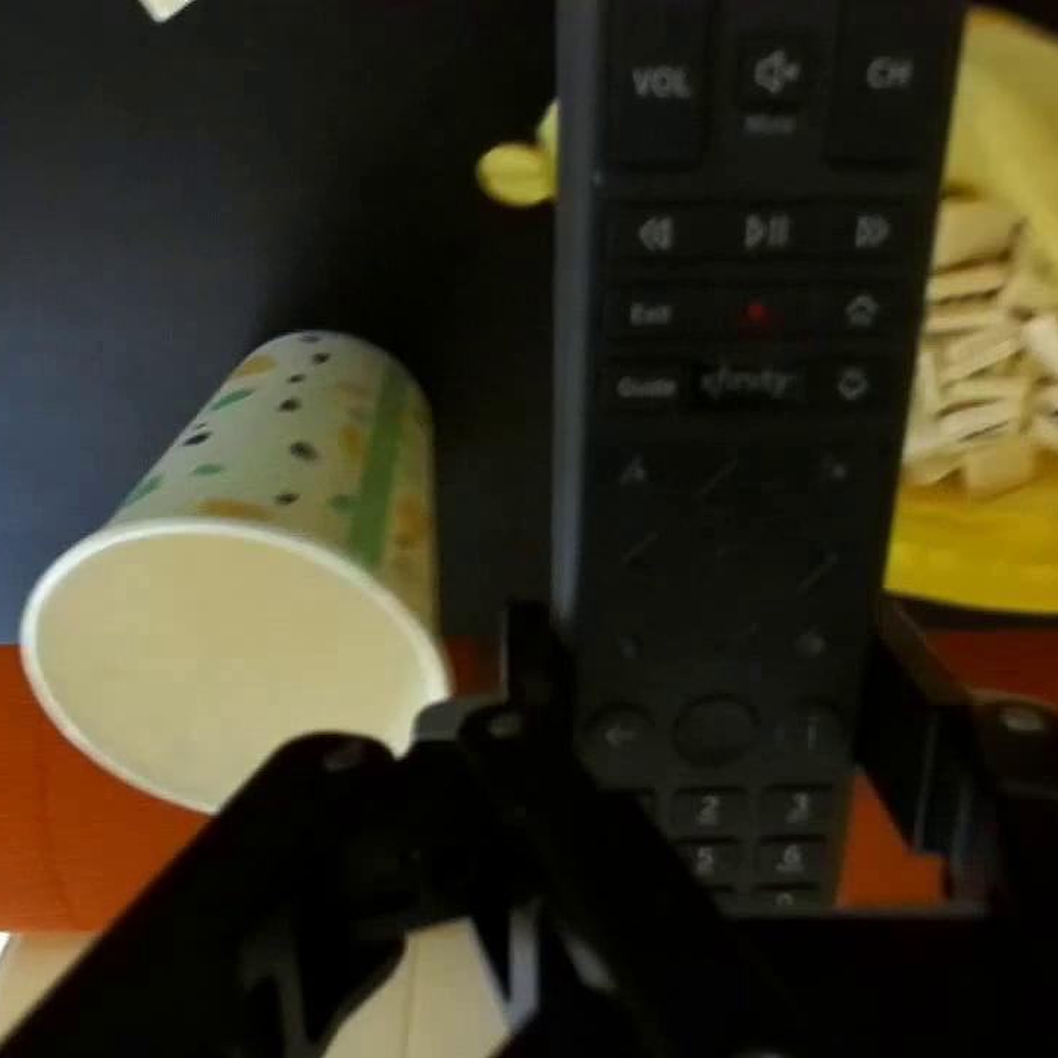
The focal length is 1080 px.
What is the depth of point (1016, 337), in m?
0.265
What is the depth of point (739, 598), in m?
0.143
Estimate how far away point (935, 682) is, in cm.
13.9
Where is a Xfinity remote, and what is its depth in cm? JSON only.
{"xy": [754, 108], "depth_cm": 12.1}
